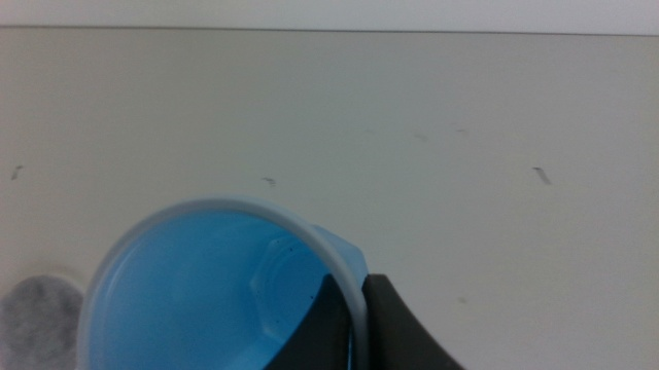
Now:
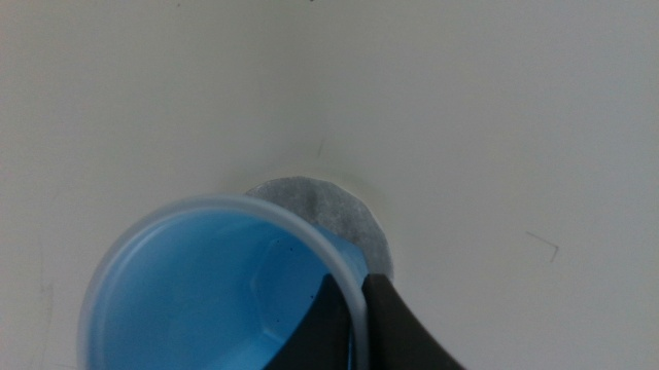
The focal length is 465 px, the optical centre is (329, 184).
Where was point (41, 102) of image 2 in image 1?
out of view
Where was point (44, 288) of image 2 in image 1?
out of view
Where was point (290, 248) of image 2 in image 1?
moved
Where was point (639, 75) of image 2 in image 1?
[189, 173]
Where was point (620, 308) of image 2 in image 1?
hidden
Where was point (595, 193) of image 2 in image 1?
hidden
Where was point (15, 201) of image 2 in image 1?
out of view
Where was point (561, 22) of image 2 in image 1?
[150, 159]
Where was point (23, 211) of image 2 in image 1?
out of view
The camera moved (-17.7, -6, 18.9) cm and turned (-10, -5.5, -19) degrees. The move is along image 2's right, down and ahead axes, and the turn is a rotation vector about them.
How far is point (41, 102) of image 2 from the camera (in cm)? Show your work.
Same point in image 1: out of view, so can't triangulate
Depth by eye ~ 23.8 cm
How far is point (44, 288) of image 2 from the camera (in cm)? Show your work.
Same point in image 1: out of view, so can't triangulate
Depth by eye ~ 23.1 cm
